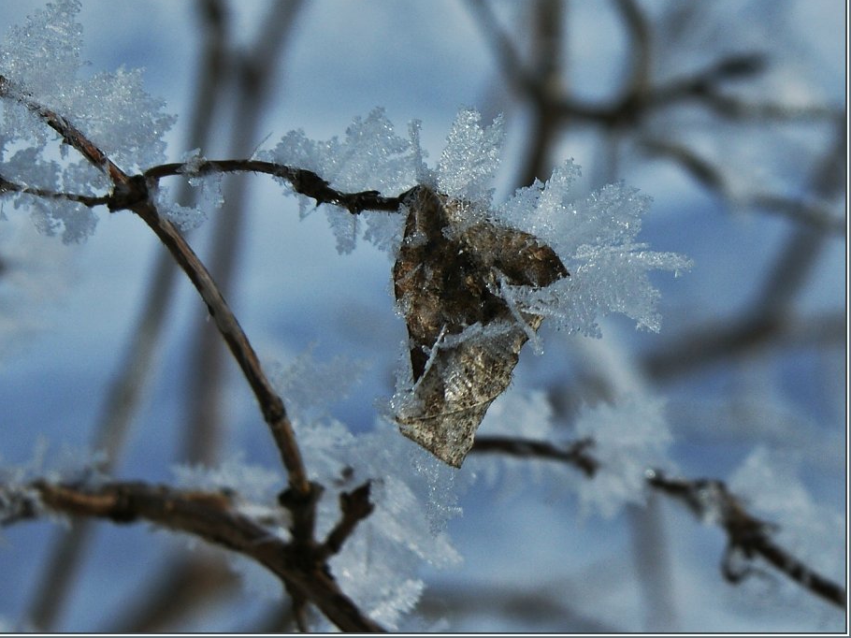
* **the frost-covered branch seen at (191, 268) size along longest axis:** 59mm
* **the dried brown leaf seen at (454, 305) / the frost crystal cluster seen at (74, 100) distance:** 50mm
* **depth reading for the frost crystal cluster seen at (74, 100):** 144mm
